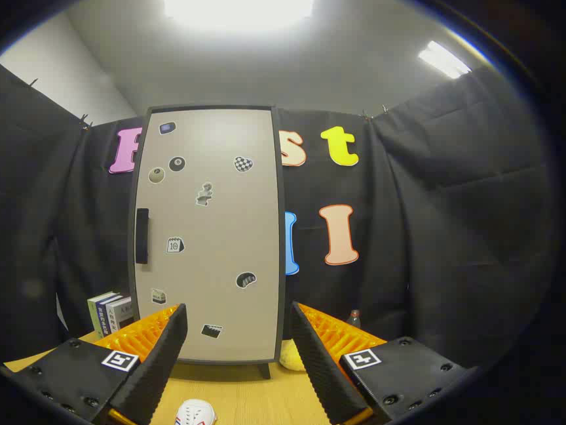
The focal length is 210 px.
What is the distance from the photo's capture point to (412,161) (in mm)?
935

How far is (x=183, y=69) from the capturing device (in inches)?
81.19

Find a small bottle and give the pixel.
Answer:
[354,319]

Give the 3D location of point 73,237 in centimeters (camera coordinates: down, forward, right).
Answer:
(13.2, 69.4, -105.4)

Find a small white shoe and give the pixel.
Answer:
[192,424]

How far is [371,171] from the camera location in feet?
3.680

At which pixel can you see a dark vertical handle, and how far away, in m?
(141,235), 0.422 m

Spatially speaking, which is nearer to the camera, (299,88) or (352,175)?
(352,175)

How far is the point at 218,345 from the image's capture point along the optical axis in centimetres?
39.5

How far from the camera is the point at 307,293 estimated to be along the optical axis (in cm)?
95.1

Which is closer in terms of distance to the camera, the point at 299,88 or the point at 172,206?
the point at 172,206

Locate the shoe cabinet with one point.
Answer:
(210,233)

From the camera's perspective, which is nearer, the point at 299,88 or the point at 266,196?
the point at 266,196

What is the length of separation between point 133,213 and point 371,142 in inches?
49.55

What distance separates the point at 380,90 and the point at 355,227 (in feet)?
9.035

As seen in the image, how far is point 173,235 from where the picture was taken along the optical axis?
1.486 ft

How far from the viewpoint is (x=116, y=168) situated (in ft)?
2.777

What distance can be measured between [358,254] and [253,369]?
2.567ft

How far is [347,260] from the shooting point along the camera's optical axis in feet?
3.325

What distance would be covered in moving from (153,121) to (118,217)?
614 millimetres

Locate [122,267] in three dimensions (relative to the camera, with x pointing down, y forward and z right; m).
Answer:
(0.291, 0.752, -0.722)
